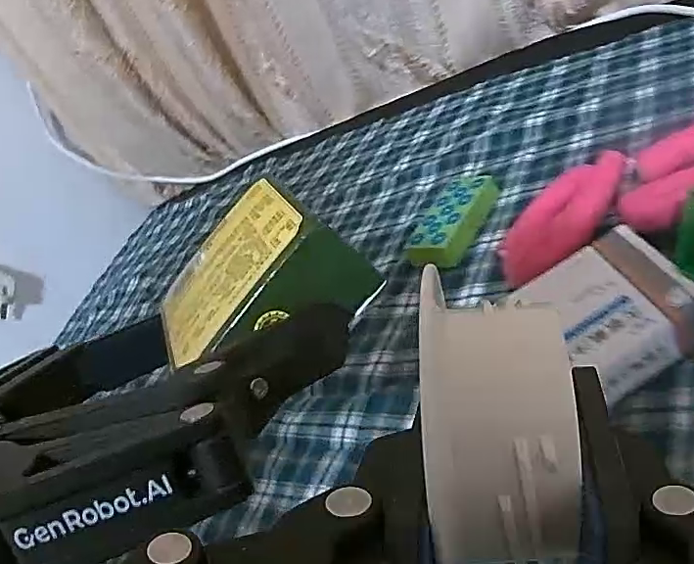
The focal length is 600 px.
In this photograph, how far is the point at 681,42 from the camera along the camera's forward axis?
0.345 metres

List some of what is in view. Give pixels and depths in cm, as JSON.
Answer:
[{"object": "white flanged spool", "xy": [490, 422], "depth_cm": 9.2}]

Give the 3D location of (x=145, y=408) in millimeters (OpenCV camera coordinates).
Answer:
(-44, 27, 124)

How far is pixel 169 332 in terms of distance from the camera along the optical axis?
194 mm

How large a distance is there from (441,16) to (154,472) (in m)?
0.487

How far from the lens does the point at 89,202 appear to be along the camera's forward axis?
0.787 meters

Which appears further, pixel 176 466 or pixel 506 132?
pixel 506 132

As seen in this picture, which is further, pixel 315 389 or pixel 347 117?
pixel 347 117

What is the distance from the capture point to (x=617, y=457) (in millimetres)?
84

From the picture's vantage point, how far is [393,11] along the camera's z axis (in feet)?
1.674

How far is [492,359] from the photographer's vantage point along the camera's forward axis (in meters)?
0.098

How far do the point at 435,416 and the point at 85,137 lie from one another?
780 mm

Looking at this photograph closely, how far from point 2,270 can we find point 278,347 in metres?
0.686

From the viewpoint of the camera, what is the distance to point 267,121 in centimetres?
68.3

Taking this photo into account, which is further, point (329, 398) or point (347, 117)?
point (347, 117)

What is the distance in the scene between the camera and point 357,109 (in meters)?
0.617

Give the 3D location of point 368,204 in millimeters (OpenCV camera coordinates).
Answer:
(15, -56, 438)

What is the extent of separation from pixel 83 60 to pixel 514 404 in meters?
0.688
